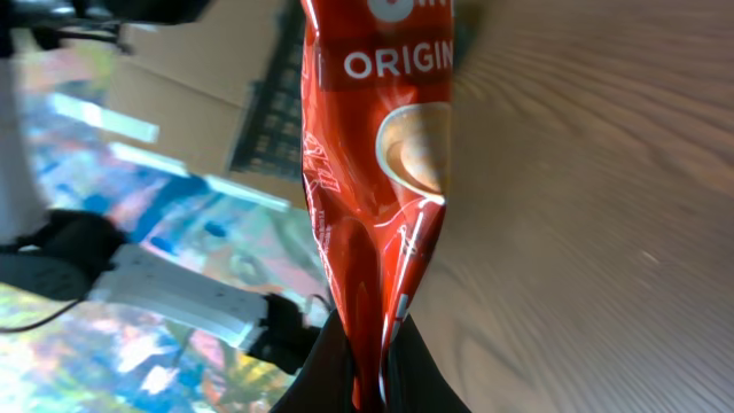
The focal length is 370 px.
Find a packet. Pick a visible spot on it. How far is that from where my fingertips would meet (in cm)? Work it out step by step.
Where the fingertips would meet: at (362, 341), depth ≈ 9.5 cm
Packet: at (379, 47), depth ≈ 6.1 cm
Forward = object depth - fingertip depth = 6.1 - 9.5 = -3.4 cm
Right of the fingertips ≈ 0.3 cm
Down from the fingertips ≈ -6.1 cm
Total distance = √(forward² + right² + down²) = √((-3.4)² + 0.3² + (-6.1)²) = 7.0 cm
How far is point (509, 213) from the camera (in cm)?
37.1
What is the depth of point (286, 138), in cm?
58.2
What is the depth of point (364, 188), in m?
0.070
